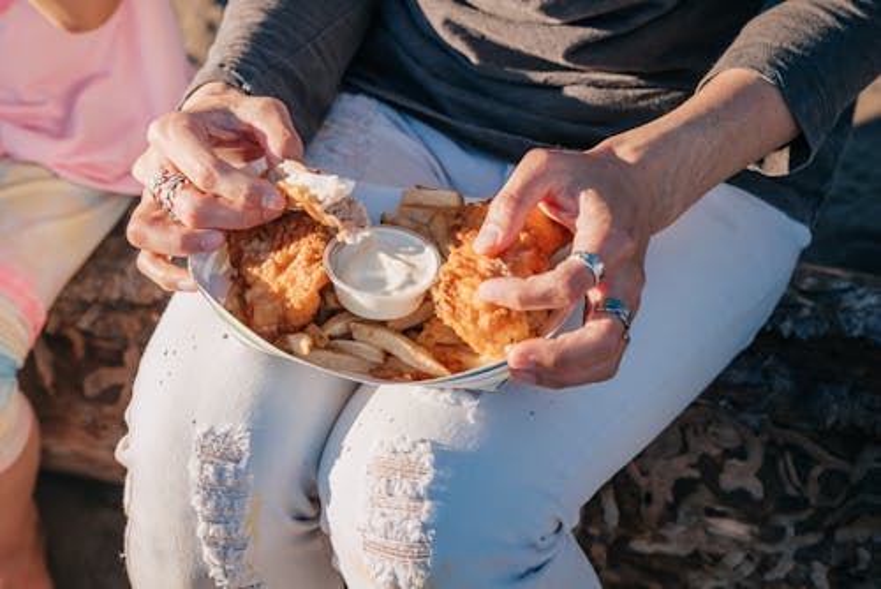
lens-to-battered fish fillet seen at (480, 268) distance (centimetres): 88.8
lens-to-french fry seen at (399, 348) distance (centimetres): 89.1
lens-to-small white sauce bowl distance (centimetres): 89.0
